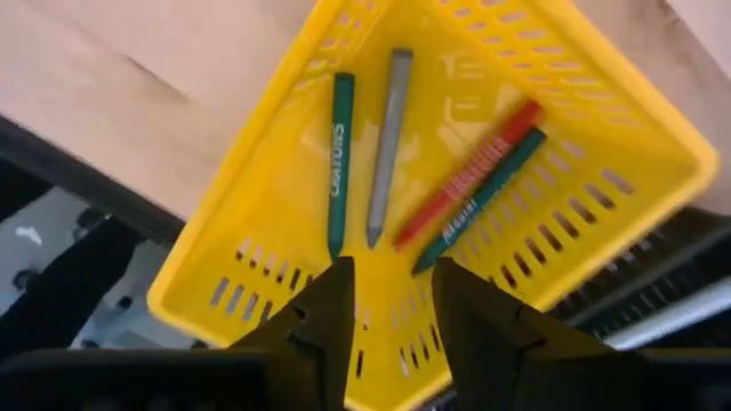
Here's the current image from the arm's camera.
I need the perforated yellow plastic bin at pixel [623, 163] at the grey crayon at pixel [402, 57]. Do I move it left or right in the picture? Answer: left
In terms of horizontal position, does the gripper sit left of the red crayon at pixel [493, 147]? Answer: yes
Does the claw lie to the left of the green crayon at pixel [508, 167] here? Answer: yes
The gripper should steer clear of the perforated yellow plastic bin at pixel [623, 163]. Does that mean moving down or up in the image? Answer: down
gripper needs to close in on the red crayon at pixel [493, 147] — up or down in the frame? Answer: up
